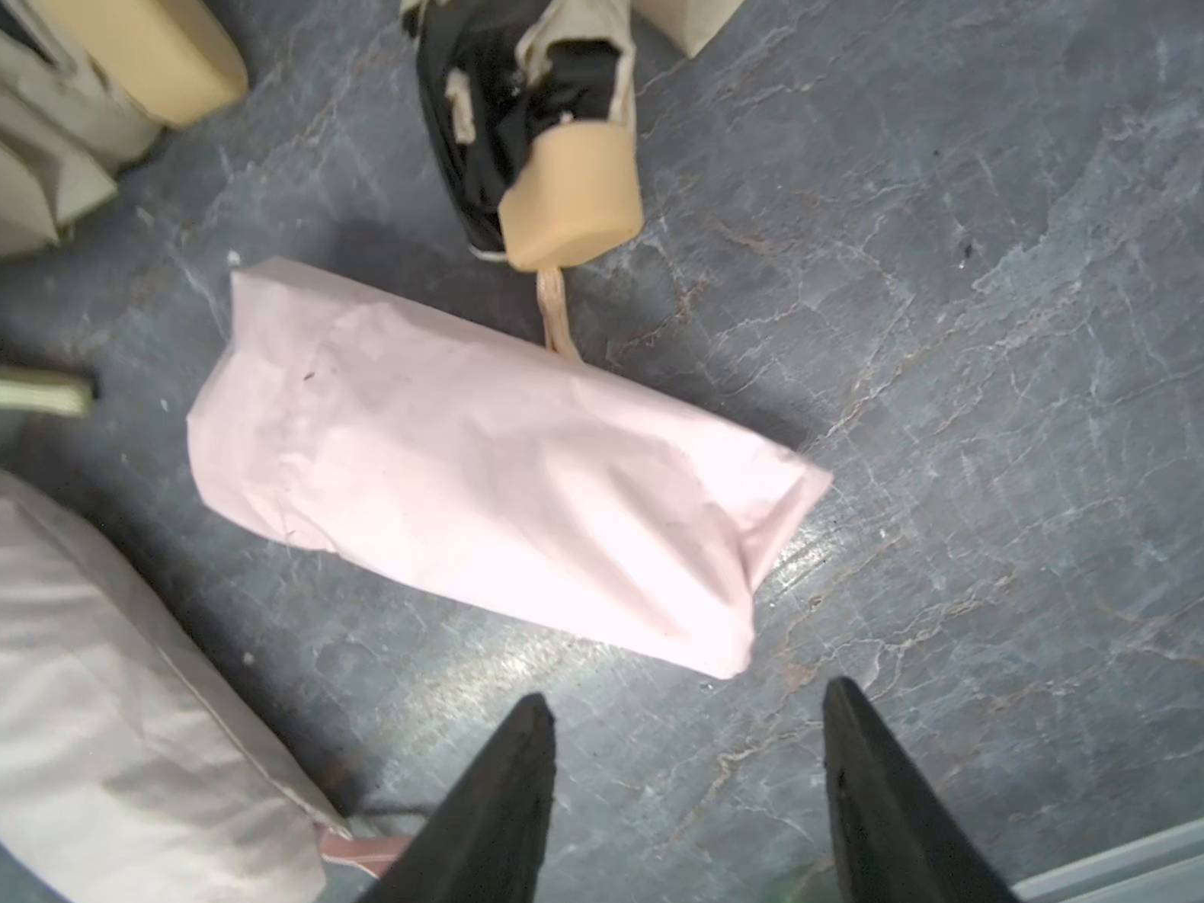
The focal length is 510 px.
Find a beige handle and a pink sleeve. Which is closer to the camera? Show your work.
Beige handle: pixel (574, 206), depth ~ 12.7 cm
Pink sleeve: pixel (483, 489), depth ~ 16.4 cm
Depths: 12.7 < 16.4
Answer: beige handle
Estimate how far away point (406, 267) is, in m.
0.177
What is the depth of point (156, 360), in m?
0.182
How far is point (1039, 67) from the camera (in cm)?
16.9
